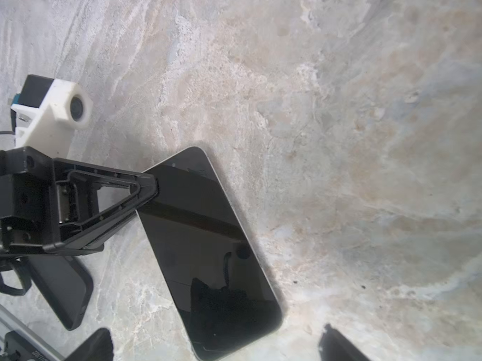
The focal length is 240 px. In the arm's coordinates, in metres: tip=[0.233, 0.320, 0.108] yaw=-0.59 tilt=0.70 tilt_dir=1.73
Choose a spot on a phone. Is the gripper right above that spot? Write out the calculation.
Phone: at (226, 302)
Where the gripper would land: (277, 282)
Offset right in the image ≈ -0.039 m
Offset up in the image ≈ -0.018 m
Image right, in the arm's axes = (cos(yaw), sin(yaw)) = (cos(-0.59), sin(-0.59)) = (0.831, -0.556)
Image up, in the arm's axes = (-sin(yaw), cos(yaw)) = (0.556, 0.831)
Move = offset right × image right + offset up × image up = -0.039 × (0.831, -0.556) + (-0.018) × (0.556, 0.831) = (-0.042, 0.007) m
Goal = tip + move = (0.233, 0.320) + (-0.042, 0.007) = (0.191, 0.327) m
Length of the move = √((-0.042)² + 0.007²) = 0.043 m
Lined up (within 0.02 m)? 0.043 ≥ 0.02, so no
